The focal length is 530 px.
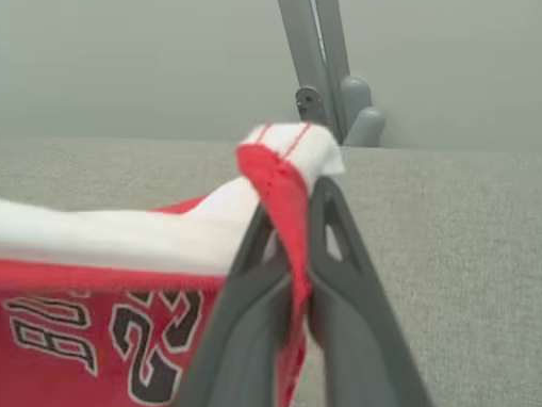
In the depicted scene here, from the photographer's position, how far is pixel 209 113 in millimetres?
797

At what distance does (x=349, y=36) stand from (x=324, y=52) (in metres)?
0.042

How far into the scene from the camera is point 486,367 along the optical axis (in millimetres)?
253

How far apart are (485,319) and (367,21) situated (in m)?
0.442

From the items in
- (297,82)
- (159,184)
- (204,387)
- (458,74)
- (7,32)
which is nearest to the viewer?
(204,387)

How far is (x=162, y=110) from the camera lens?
0.828m

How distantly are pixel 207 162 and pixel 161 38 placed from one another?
1.201ft

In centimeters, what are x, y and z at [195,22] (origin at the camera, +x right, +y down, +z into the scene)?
(-10.0, -24.0, 68.2)

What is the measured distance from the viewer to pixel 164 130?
0.862 m

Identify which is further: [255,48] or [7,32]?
[7,32]

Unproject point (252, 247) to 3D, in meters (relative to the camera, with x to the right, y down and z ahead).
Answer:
(-0.003, 0.007, 0.084)

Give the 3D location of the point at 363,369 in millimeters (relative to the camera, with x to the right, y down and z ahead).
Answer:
(11, 20, 65)

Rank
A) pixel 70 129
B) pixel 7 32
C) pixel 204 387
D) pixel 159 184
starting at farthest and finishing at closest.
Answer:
pixel 70 129, pixel 7 32, pixel 159 184, pixel 204 387

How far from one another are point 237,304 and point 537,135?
0.673 metres

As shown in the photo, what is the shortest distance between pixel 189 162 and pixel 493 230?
0.786ft

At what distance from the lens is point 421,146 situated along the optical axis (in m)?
0.726

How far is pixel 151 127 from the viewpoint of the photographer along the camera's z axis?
86.5 cm

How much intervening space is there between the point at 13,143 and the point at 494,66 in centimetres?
53.7

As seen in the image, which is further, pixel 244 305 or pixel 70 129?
pixel 70 129

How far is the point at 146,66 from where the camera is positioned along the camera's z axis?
769mm

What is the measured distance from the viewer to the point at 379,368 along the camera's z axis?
2.52 inches

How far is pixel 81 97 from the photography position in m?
0.872

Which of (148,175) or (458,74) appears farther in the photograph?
(458,74)
